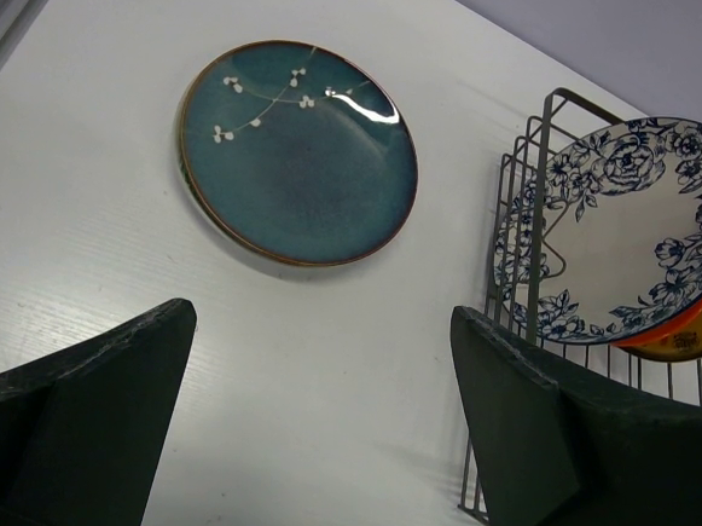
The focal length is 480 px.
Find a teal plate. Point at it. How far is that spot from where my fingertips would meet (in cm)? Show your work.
Where the fingertips would meet: pixel (318, 314), depth ~ 14.9 cm
Teal plate: pixel (300, 150), depth ~ 42.9 cm
Forward = object depth - fingertip depth = 42.9 - 14.9 = 28.0 cm
Right of the fingertips ~ -2.8 cm
Down from the fingertips ~ -11.6 cm
Straight-line distance = sqrt(forward**2 + right**2 + down**2) = sqrt(28.0**2 + (-2.8)**2 + (-11.6)**2) = 30.4 cm
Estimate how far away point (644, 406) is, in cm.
6.9
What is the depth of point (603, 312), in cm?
37.7
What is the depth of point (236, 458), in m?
0.35
